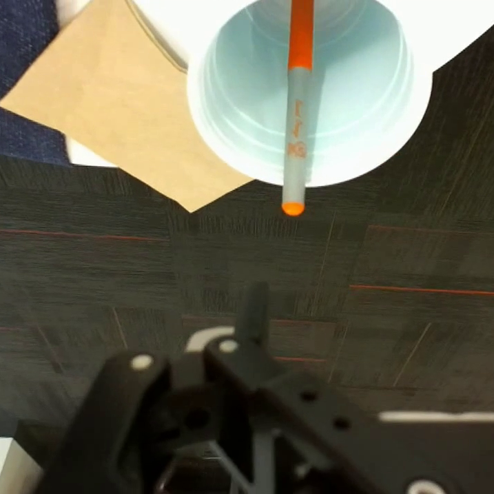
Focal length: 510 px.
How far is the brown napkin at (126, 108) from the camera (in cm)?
35.2
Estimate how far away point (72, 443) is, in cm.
8.7
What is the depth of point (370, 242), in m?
1.608
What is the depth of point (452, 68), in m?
1.125
